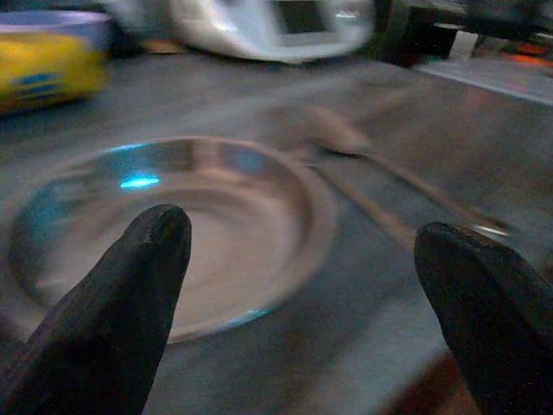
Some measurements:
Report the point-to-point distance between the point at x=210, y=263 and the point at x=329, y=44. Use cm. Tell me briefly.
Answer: It's about 44.6 centimeters.
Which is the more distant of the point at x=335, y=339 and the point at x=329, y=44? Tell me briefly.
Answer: The point at x=329, y=44 is more distant.
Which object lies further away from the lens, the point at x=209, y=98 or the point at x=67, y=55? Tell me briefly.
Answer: I'd go with the point at x=209, y=98.
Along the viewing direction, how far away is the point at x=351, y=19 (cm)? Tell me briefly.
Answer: Around 54.0 centimeters.
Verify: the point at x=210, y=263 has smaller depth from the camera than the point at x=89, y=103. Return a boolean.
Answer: true
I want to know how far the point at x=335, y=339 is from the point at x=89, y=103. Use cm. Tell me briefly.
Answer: Around 34.9 centimeters.
